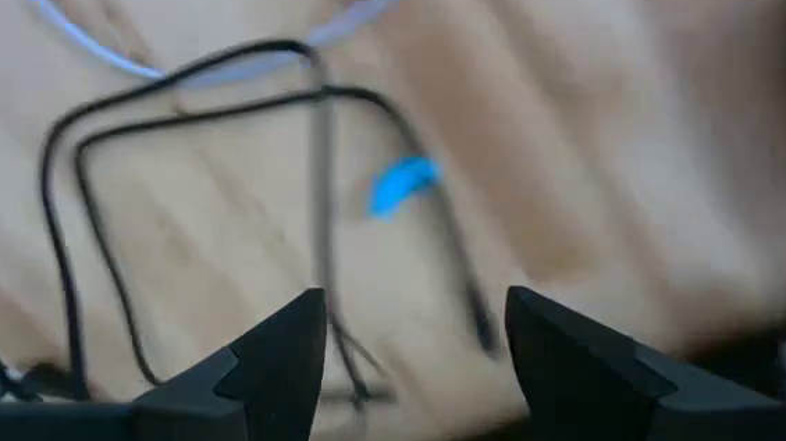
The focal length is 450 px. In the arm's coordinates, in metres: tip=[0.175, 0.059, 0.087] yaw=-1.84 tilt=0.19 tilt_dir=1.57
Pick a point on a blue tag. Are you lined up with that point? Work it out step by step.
Blue tag: pixel (404, 184)
Going straight down, the gripper lands at: (444, 180)
Offset right in the picture ≈ -0.018 m
Offset up in the picture ≈ -0.002 m
Picture right, in the arm's axes = (cos(yaw), sin(yaw)) = (cos(-1.84), sin(-1.84)) = (-0.266, -0.964)
Picture up, in the arm's axes = (-sin(yaw), cos(yaw)) = (0.964, -0.266)
Move = offset right × picture right + offset up × picture up = -0.018 × (-0.266, -0.964) + (-0.002) × (0.964, -0.266) = (0.003, 0.018) m
New position = tip + move = (0.175, 0.059) + (0.003, 0.018) = (0.178, 0.077) m
Distance to move = √(0.003² + 0.018²) = 0.018 m
Lined up (within 0.02 m)? 0.018 < 0.02, so yes
